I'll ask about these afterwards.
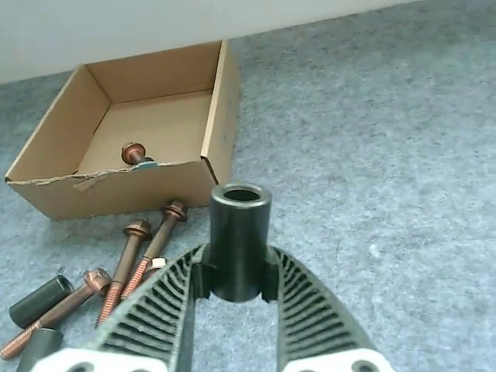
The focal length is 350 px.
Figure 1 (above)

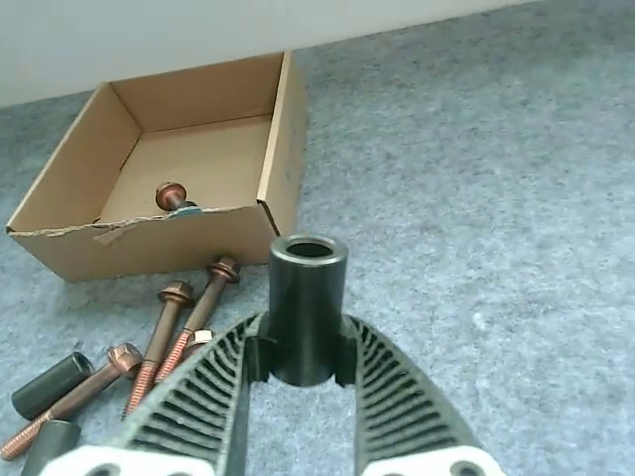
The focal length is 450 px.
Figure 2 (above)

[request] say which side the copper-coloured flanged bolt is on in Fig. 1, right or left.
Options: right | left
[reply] left
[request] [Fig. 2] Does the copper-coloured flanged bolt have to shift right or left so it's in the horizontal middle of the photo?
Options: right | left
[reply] right
